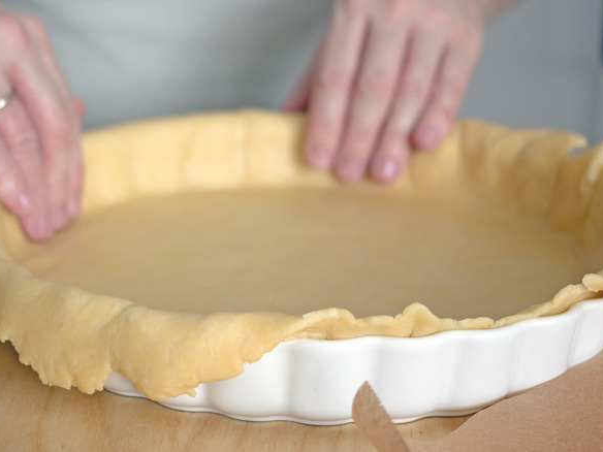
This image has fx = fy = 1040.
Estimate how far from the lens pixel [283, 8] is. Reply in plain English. 59.5 cm.
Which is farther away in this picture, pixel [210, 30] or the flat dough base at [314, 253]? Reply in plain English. Pixel [210, 30] is the more distant one.
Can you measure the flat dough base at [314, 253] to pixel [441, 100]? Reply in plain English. 11.4 cm or so.
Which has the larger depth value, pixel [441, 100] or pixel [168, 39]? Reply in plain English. Pixel [168, 39] is more distant.
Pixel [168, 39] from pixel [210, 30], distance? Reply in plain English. Roughly 2.4 cm.
